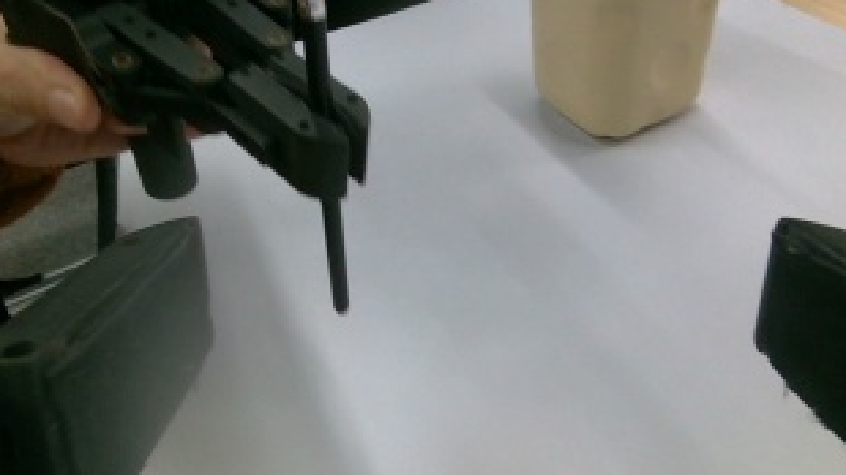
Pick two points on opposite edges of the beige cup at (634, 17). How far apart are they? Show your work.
Real span ≈ 9.7 cm
Endpoints: (533, 17), (713, 17)
Apparent span = 713 - 533 = 180 px
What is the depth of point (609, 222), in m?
0.311
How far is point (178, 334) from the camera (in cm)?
7.8
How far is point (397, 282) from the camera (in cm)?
30.4
